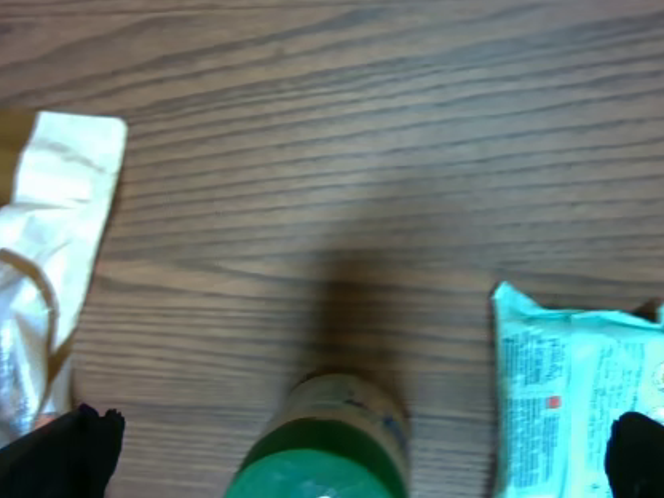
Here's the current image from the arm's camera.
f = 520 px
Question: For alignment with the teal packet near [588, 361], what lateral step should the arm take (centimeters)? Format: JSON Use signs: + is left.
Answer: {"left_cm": -9.4}

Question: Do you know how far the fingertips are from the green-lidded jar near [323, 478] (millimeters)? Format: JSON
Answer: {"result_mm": 83}

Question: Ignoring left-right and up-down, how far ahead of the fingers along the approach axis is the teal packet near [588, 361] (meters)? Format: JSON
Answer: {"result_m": 0.105}

